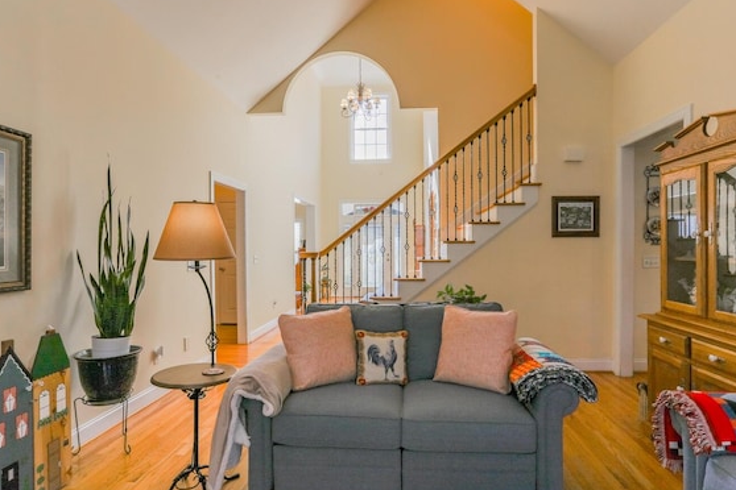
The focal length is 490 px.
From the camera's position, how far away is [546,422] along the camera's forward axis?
2.23 metres

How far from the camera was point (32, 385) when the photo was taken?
243 centimetres

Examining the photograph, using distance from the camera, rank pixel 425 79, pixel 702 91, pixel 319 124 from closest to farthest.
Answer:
pixel 702 91 → pixel 425 79 → pixel 319 124

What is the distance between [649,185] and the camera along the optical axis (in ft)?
15.1

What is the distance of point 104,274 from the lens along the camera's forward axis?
10.2 ft

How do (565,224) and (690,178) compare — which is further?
(565,224)

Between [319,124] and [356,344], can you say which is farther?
[319,124]

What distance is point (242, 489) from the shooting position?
8.30 ft

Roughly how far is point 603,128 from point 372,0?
296 centimetres

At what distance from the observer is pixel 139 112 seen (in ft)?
12.4

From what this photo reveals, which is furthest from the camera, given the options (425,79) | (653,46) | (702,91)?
(425,79)

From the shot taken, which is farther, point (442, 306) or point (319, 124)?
point (319, 124)

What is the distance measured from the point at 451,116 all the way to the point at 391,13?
4.58 feet

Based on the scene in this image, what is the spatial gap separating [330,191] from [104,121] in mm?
7566

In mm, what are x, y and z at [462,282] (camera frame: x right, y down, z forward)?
(961, 384, 4948)

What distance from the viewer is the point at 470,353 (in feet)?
8.67

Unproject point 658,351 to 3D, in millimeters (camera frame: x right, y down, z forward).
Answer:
(1877, 686, 3117)

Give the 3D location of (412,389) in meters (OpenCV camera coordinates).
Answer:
(0.24, 0.79, 2.64)

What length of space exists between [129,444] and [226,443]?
4.12 feet

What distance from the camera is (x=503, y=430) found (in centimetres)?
223

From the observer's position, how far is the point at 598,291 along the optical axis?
4.83m

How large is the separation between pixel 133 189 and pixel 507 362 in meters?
2.94

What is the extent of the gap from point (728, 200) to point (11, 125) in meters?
3.81
